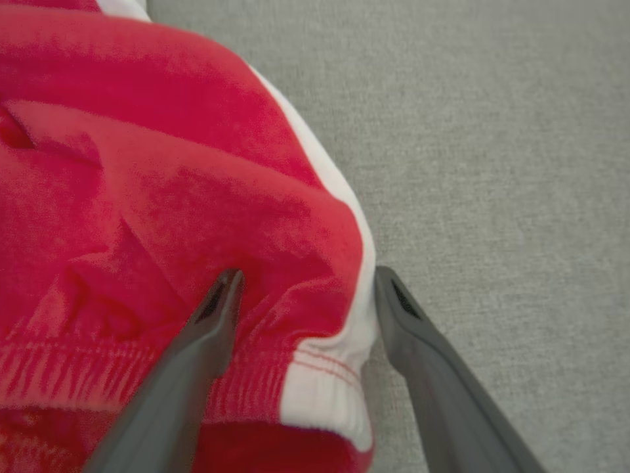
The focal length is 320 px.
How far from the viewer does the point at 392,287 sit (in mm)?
90

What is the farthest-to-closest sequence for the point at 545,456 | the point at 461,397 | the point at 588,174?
the point at 588,174 > the point at 545,456 > the point at 461,397

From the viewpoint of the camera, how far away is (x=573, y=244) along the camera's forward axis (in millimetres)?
105

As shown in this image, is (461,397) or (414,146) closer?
(461,397)

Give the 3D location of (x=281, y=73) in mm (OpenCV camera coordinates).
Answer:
(-12, -60, 119)

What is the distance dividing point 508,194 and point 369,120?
0.053m

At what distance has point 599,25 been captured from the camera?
135 mm

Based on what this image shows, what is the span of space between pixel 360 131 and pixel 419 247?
45 mm

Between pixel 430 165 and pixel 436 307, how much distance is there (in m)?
0.047

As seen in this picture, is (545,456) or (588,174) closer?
(545,456)

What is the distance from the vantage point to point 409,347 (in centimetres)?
7.6

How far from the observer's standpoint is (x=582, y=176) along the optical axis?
0.112m

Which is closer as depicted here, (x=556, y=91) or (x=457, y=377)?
(x=457, y=377)

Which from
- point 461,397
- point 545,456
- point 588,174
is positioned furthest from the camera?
point 588,174

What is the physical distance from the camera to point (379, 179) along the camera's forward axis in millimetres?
109

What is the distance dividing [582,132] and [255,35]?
0.412ft

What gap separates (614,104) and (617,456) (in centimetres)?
12.1

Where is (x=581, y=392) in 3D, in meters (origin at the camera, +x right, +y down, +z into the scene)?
(0.080, 0.047, 0.094)

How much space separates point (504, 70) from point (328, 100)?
0.223 ft

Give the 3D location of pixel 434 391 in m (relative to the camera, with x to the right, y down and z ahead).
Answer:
(0.024, 0.032, 0.065)

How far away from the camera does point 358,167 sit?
110 millimetres

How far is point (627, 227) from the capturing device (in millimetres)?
108

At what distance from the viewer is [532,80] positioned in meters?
0.123
